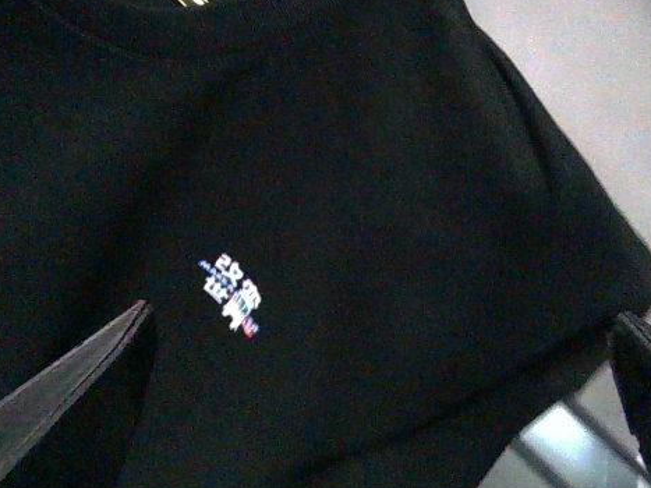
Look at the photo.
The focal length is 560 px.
distance from camera to the black T-shirt located at (342, 159)? Answer: approx. 211 millimetres
Which is farther out, pixel (428, 52) or pixel (67, 473)? Answer: pixel (428, 52)
Given 400 millimetres, is pixel (400, 211) nearer the camera than that? (Y/N) Answer: Y
